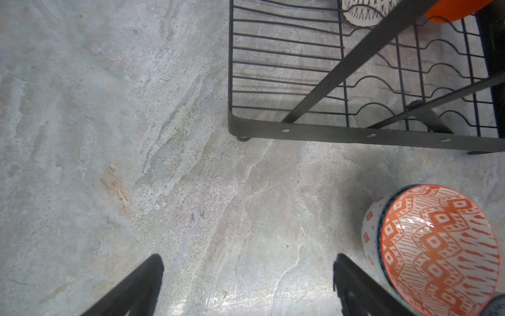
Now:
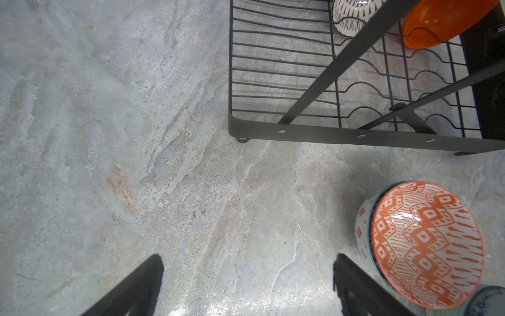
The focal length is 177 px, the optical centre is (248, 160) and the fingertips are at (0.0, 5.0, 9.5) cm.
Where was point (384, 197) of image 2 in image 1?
[395, 201]
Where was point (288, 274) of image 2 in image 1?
[291, 279]
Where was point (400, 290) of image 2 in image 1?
[409, 300]
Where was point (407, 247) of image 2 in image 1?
[415, 252]
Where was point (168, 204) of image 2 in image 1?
[165, 206]
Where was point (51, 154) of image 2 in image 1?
[41, 154]
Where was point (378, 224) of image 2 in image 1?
[386, 228]
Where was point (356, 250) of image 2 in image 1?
[361, 254]
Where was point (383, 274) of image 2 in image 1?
[392, 282]
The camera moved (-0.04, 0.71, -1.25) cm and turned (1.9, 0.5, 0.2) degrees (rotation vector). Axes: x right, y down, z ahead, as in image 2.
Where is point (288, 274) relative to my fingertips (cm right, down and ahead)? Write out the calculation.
Same point in image 1: (291, 279)
Lens distortion: small
Without the rotation = (291, 279) rotated by (-1.9, -0.5, -0.2) degrees = (291, 287)
Shift in y = 287 - 274 = 13 px
Pixels from centre = 287 - 160 = 127 px
Depth = (focal length * move down - pixels from centre * move ahead) / shift = (177 * 0.71 - 127 * (-1.25)) / 13 = (125.67 - (-158.75)) / 13 = 284.42 / 13 = 21.9 cm
Right of the camera: about 5.0 cm
Down from the camera: about 13.2 cm
From the fingertips = (right, down, depth) - fingertips = (5.0, 13.2, 21.9) - (0.0, 5.0, 9.5) = (5.0, 8.2, 12.4) cm
Between the fingers? no
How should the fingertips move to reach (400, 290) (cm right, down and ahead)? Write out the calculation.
Same point in image 1: (409, 300)
Lens distortion: small
Without the rotation = (409, 300) rotated by (-1.9, -0.5, -0.2) degrees = (411, 308)
Shift in y = 308 - 290 = 18 px
Pixels from centre = 308 - 160 = 148 px
Depth = (focal length * move down - pixels from centre * move ahead) / shift = (177 * 0.71 - 148 * (-1.25)) / 18 = (125.67 - (-185)) / 18 = 310.67 / 18 = 17.3 cm
Right of the camera: about 14.9 cm
Down from the camera: about 11.9 cm
From the fingertips = (right, down, depth) - fingertips = (14.9, 11.9, 17.3) - (0.0, 5.0, 9.5) = (14.9, 6.9, 7.8) cm
Between the fingers? no
